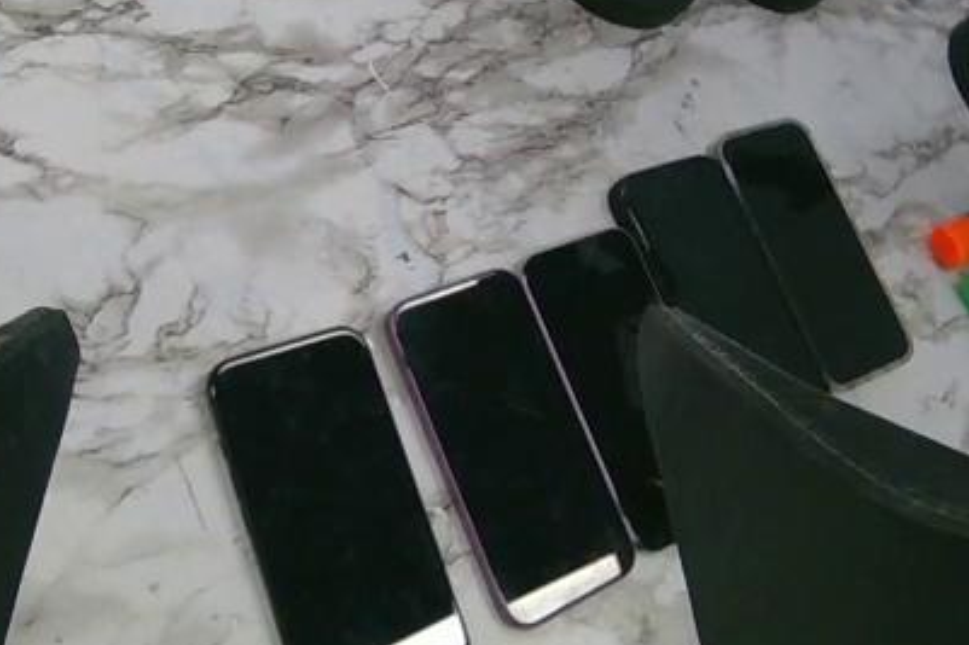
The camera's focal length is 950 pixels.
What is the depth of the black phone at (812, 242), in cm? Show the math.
Physical size: about 14.5 cm
Endpoints: (758, 128), (873, 370)
Size in the image = sqrt((873 - 758)^2 + (370 - 128)^2) = 268 px
Distance = focal length * physical size / size in the image = 950 * 14.5 / 268 = 51.4 cm
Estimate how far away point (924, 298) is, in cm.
55.5
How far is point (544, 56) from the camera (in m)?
0.516
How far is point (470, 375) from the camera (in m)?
0.417
